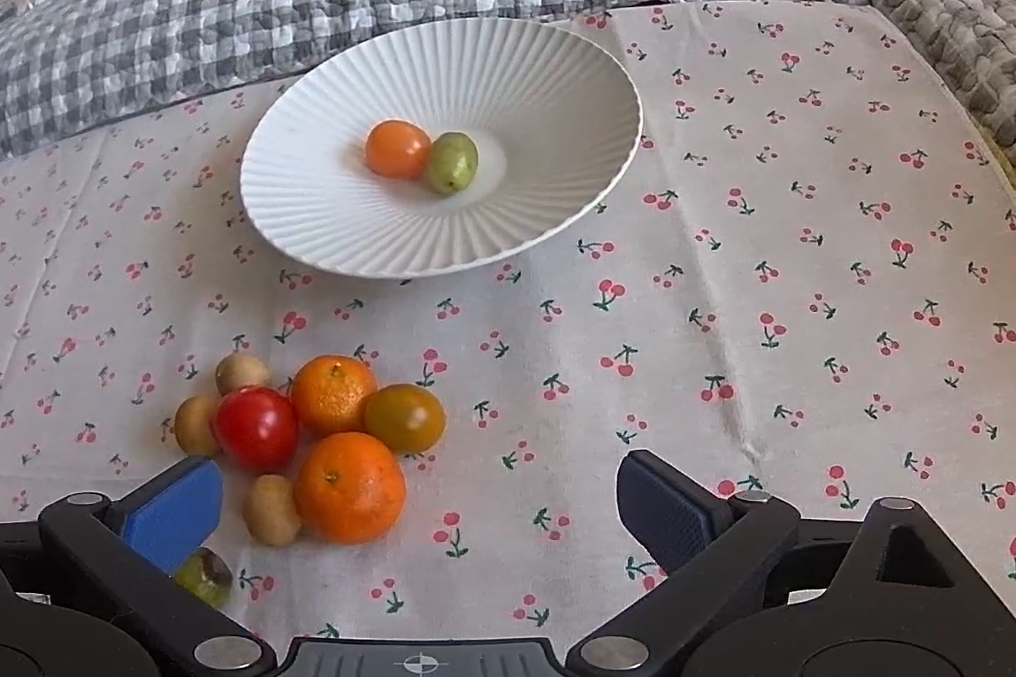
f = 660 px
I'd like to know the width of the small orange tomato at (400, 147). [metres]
0.035 m
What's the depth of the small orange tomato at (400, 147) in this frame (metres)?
0.356 m
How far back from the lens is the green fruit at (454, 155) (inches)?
13.4 in
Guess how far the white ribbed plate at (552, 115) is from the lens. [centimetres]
35.5 cm
